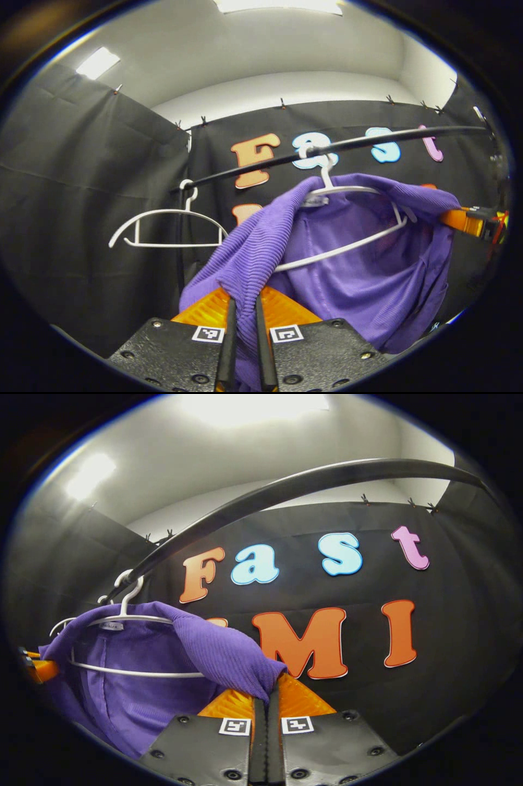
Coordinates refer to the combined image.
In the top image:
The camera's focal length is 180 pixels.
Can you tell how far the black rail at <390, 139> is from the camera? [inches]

8.3

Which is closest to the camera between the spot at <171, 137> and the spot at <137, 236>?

spot at <137, 236>

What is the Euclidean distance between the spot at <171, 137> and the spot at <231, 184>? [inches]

22.0

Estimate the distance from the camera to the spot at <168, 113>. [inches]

71.7

